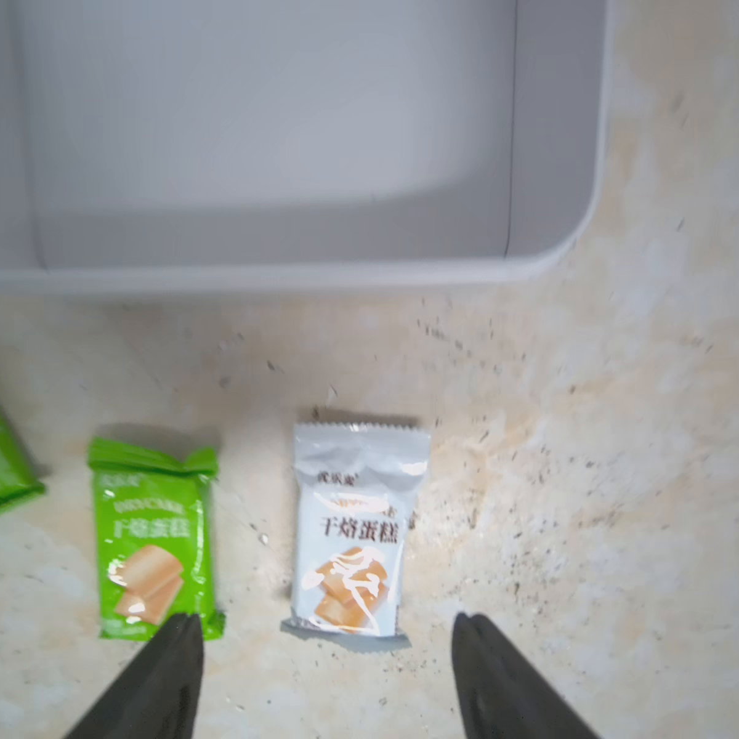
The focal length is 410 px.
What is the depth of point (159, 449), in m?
0.167
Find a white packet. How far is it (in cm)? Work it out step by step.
Position in the image: (359, 463)
Opposite edges: (347, 646), (363, 424)
Size in the image = sqrt((363 - 347)**2 + (646 - 424)**2) = 223 px
Actual size ~ 8.6 cm
Depth = focal length * actual size / size in the image = 410 * 8.6 / 223 = 15.8 cm
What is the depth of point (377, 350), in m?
0.163
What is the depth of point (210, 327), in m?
0.162
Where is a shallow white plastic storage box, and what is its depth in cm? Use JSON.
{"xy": [149, 147], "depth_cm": 15.3}
